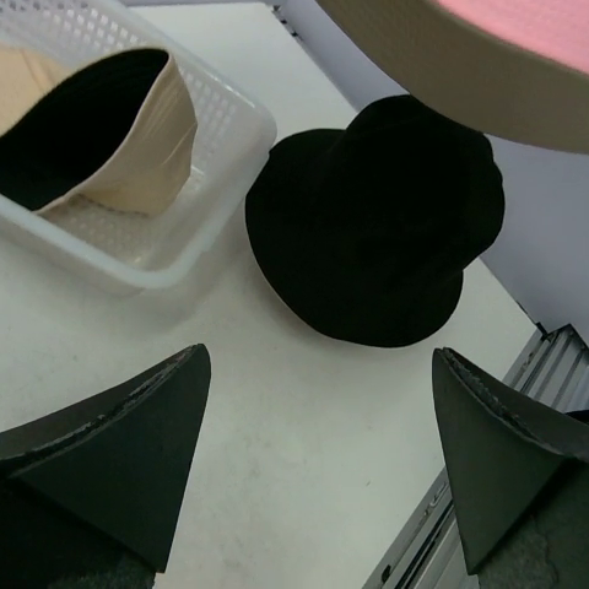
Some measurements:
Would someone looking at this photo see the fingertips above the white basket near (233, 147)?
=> no
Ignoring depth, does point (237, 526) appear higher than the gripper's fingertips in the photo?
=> no
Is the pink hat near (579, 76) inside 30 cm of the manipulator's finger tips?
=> yes
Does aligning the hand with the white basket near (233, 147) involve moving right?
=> no
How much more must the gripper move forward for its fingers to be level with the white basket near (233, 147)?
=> about 37.6 cm
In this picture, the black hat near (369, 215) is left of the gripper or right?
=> right
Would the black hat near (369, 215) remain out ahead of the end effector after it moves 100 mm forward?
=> yes
